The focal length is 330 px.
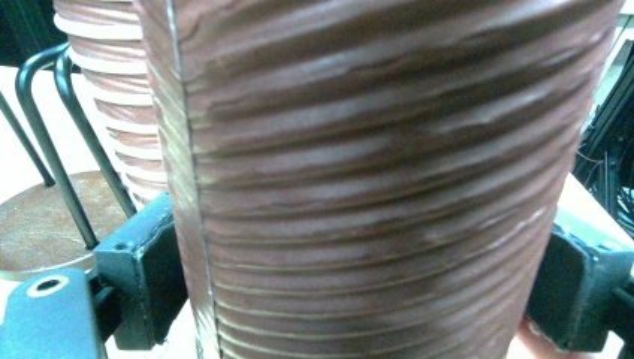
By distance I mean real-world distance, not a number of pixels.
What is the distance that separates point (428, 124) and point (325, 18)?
0.017 m

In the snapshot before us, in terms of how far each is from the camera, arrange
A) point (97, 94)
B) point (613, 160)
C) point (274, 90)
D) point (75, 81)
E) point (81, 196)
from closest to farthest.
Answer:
point (274, 90) < point (97, 94) < point (81, 196) < point (75, 81) < point (613, 160)

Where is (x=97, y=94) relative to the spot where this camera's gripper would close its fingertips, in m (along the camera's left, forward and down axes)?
(0.108, 0.034, -0.045)

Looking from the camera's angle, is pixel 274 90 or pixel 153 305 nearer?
pixel 274 90

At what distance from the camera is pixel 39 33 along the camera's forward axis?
1.132 m

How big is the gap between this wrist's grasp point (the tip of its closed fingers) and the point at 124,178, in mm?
132

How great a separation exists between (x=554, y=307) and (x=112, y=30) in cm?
16.7

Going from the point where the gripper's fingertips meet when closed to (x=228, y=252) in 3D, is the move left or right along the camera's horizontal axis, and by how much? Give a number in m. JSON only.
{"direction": "left", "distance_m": 0.022}

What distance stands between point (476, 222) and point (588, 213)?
1.062 ft

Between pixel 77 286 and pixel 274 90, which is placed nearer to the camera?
pixel 274 90

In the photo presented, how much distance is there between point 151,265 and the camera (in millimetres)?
66

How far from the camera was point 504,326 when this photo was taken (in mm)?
62

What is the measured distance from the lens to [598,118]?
1.110 m

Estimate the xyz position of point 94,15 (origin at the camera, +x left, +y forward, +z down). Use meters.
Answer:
(0.085, 0.124, -0.063)

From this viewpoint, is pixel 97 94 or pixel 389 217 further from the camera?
pixel 97 94

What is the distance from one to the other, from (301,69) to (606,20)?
4.0cm

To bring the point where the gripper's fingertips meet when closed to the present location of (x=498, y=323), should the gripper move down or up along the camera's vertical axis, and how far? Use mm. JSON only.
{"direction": "down", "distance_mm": 20}

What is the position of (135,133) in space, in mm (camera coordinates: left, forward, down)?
(86, 155, -22)

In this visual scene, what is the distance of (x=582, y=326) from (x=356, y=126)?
0.223 feet

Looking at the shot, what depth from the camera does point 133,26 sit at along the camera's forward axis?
0.125 metres

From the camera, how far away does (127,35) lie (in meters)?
0.127

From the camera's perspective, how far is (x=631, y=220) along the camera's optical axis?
3.520ft

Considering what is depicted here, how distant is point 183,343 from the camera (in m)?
0.170

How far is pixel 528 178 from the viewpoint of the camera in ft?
0.155

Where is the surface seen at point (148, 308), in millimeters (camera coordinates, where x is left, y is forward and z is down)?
(34, 66, 27)

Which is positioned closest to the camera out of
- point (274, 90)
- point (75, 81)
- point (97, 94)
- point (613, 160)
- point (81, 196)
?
point (274, 90)
